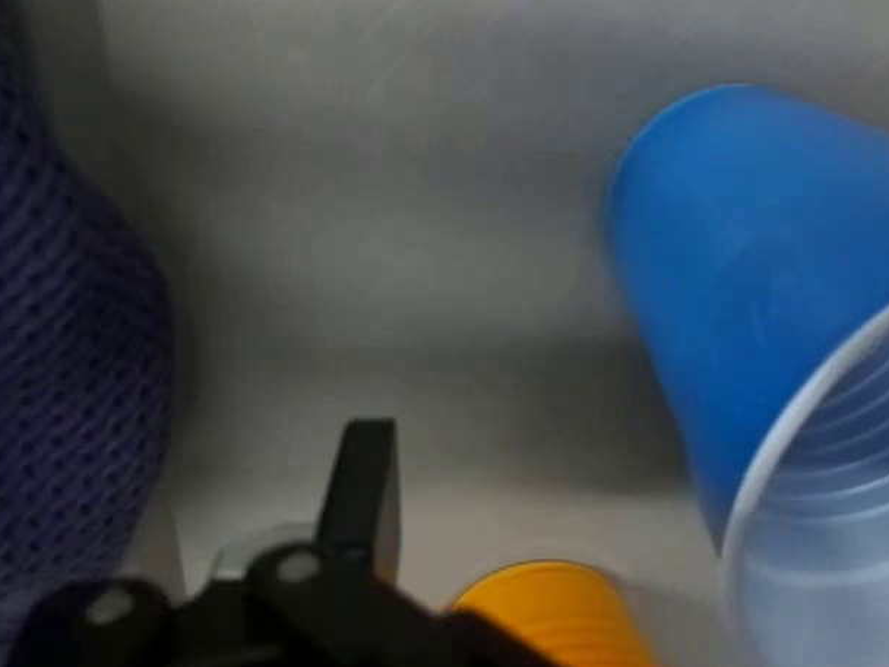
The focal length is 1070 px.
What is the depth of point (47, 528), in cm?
21.0
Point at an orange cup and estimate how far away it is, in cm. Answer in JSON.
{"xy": [550, 601], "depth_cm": 28.7}
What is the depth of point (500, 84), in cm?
23.2
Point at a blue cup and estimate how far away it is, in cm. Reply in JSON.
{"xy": [875, 287], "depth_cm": 13.2}
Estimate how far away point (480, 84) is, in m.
0.231
